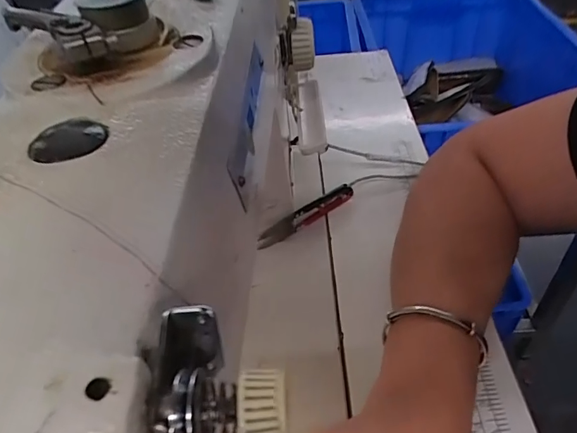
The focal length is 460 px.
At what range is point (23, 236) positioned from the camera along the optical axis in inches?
4.15

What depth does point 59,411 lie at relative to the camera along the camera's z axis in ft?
0.26

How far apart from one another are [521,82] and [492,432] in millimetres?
854

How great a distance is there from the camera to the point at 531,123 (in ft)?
1.05

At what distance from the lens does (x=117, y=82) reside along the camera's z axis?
156 mm

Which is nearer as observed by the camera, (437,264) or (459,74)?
(437,264)

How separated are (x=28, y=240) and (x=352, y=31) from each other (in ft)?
3.38

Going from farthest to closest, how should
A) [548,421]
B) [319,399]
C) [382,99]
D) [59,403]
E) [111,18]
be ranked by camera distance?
[382,99] → [548,421] → [319,399] → [111,18] → [59,403]

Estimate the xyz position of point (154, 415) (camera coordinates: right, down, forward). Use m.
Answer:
(-0.025, 0.037, 0.085)

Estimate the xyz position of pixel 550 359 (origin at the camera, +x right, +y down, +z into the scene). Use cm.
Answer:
(62.2, 34.1, 106.3)

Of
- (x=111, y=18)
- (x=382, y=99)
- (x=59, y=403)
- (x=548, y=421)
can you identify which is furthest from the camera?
(x=382, y=99)

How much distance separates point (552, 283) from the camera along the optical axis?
866 mm

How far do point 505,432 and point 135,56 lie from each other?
0.29 m

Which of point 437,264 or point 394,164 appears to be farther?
point 394,164

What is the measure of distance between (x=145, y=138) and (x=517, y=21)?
990mm

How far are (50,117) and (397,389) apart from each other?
0.690ft

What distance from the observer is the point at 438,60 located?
0.97 meters

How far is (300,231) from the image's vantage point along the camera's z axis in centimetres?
40.9

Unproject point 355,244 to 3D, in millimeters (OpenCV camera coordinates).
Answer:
(59, 24, 398)

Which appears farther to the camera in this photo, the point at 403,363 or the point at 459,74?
the point at 459,74

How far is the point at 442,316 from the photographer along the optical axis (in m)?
0.27

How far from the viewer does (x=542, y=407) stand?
39.57 inches

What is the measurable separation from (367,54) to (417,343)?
0.46 m
